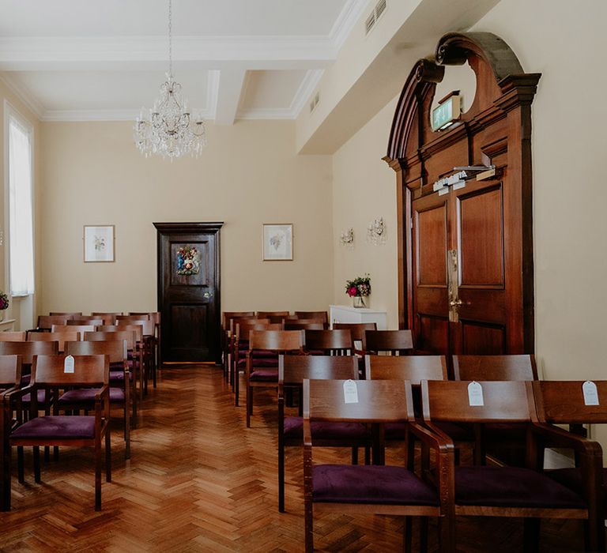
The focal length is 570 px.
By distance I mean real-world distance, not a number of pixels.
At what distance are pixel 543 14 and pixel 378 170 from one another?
365 cm

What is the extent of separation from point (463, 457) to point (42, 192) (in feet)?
26.9

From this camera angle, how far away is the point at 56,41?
6.74m

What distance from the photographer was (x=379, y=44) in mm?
5363

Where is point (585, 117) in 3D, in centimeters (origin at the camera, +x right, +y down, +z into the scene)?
(169, -96, 343)

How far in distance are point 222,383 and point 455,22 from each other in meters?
5.23

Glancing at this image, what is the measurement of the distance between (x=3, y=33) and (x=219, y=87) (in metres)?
2.71

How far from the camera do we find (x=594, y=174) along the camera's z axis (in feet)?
11.0

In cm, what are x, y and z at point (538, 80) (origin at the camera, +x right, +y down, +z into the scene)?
(159, -133, 386)

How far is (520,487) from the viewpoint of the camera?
2408mm

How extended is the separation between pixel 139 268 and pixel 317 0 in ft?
18.4

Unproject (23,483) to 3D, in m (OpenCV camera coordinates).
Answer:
(-1.88, 1.38, 3.82)

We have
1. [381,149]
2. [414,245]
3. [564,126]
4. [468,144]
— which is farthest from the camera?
[381,149]

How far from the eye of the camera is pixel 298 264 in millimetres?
10141

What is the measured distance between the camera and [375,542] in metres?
2.97

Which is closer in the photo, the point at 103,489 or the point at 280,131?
the point at 103,489

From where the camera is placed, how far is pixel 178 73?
8.09m

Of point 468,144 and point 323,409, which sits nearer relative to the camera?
point 323,409

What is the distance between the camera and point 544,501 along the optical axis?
232 centimetres

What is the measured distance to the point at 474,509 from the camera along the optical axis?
2338mm

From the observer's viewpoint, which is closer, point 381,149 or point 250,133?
point 381,149

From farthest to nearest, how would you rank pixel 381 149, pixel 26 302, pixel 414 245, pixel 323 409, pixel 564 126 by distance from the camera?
pixel 26 302 > pixel 381 149 > pixel 414 245 > pixel 564 126 > pixel 323 409

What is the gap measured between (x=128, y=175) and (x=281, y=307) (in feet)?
11.5
